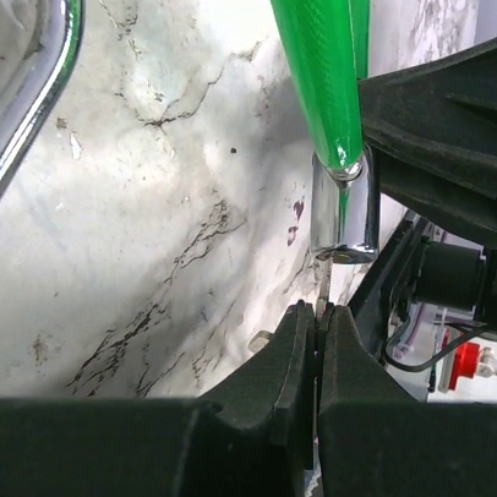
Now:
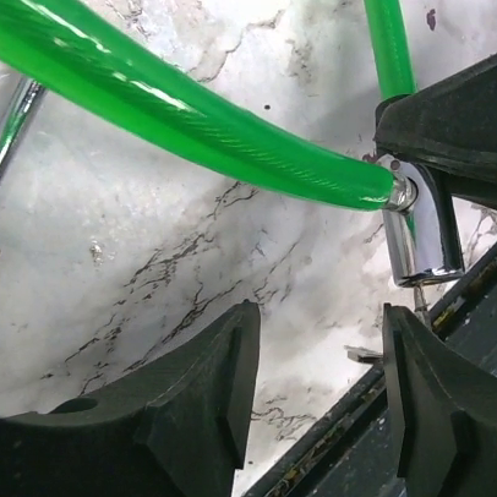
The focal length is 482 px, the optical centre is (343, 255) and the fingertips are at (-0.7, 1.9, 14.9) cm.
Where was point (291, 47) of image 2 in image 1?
[261, 84]
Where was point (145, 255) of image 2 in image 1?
[95, 340]
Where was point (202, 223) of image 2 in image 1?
[158, 290]
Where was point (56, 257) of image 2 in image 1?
out of view
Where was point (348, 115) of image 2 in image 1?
[292, 162]
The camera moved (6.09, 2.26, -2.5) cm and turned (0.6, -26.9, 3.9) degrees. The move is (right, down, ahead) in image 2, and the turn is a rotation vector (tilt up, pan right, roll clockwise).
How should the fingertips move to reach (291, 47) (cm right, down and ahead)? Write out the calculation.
Same point in image 1: (261, 84)
Lens distortion: small
Corrected for the turn = (261, 84) rotated by (-0.6, 26.9, -3.9) degrees = (480, 83)
Shift in x = 480 − 291 = 189 px
Pixels from centre = 480 − 343 = 137 px
Depth = (focal length × move right − pixels from centre × move ahead) ÷ shift = (482 × 6.09 − 137 × (-2.5)) ÷ 189 = (2935.38 − (-342.5)) ÷ 189 = 3277.88 ÷ 189 = 17.3 cm
Right of the camera = (x − centre x) × depth ÷ focal length = (291 − 343) × 17.3 ÷ 482 = -1.9 cm
Down from the camera = (y − centre y) × depth ÷ focal length = (47 − 255) × 17.3 ÷ 482 = -7.5 cm
From the fingertips = (right, down, depth) − fingertips = (-1.9, -7.5, 17.3) − (-0.7, 1.9, 14.9) = (-1.2, -9.4, 2.4) cm
Between the fingers? no
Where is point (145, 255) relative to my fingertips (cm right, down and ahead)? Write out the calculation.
Same point in image 1: (95, 340)
Lens distortion: small
Corrected for the turn = (95, 340) rotated by (-0.6, 26.9, -3.9) degrees = (346, 343)
Shift in x = 346 − 145 = 201 px
Pixels from centre = 346 − 343 = 3 px
Depth = (focal length × move right − pixels from centre × move ahead) ÷ shift = (482 × 6.09 − 3 × (-2.5)) ÷ 201 = (2935.38 − (-7.5)) ÷ 201 = 2942.88 ÷ 201 = 14.6 cm
Right of the camera = (x − centre x) × depth ÷ focal length = (145 − 343) × 14.6 ÷ 482 = -6.0 cm
Down from the camera = (y − centre y) × depth ÷ focal length = (255 − 255) × 14.6 ÷ 482 = 0.0 cm
From the fingertips = (right, down, depth) − fingertips = (-6.0, 0.0, 14.6) − (-0.7, 1.9, 14.9) = (-5.3, -1.9, -0.3) cm
Between the fingers? no
